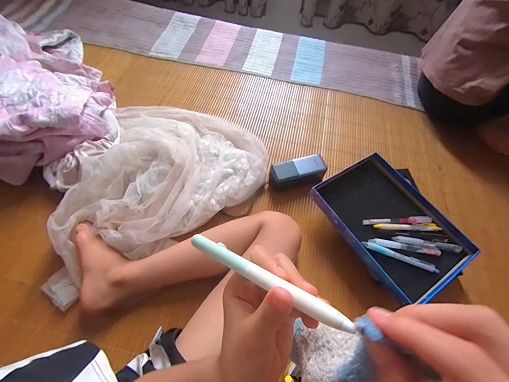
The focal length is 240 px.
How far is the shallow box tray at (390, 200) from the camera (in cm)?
47.3
